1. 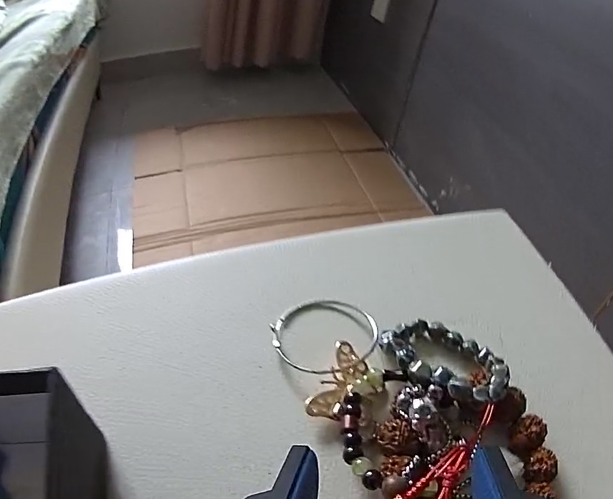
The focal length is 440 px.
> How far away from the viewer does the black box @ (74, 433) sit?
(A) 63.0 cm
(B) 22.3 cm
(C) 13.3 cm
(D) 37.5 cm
(C)
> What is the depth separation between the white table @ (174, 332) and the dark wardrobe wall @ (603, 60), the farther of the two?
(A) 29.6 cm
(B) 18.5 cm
(A)
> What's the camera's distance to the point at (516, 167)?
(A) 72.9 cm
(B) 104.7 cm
(A)
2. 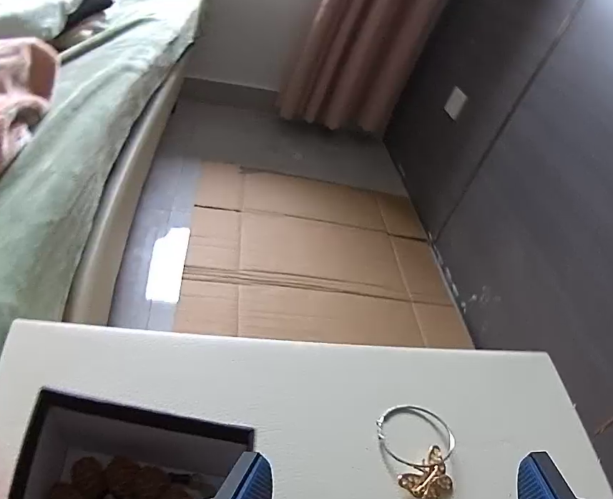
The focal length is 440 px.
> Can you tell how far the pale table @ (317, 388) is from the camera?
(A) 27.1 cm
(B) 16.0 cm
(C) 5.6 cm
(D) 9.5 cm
(A)
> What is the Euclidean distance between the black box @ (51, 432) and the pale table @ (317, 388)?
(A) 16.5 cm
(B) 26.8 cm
(A)
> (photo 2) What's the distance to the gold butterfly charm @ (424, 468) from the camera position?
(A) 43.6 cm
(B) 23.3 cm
(B)
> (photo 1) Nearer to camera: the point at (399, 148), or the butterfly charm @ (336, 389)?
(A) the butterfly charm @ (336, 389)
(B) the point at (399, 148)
(A)
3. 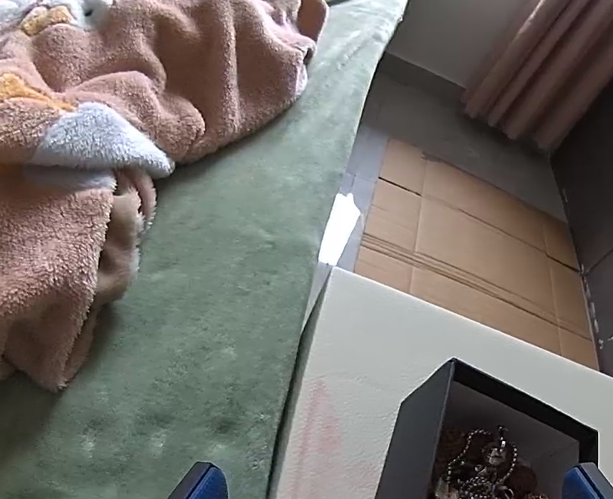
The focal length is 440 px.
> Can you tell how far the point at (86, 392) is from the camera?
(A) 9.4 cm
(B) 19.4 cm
(B)
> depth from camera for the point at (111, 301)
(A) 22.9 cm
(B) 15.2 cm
(A)
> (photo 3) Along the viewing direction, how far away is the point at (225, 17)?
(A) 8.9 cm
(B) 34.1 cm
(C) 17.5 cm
(B)
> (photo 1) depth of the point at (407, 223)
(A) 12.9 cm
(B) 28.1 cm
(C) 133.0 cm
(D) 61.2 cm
(B)
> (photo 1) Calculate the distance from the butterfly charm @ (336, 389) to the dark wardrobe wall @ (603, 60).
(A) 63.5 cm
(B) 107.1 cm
(A)
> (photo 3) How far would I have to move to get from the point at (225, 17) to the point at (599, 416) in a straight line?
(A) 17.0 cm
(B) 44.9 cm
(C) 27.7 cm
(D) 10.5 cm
(B)
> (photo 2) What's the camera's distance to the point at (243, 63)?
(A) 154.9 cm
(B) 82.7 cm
(A)
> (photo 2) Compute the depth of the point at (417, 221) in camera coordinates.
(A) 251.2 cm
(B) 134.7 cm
(B)
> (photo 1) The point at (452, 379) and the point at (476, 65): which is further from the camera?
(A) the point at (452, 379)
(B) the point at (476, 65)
(B)
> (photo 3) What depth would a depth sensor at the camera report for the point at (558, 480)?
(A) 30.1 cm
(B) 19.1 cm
(B)
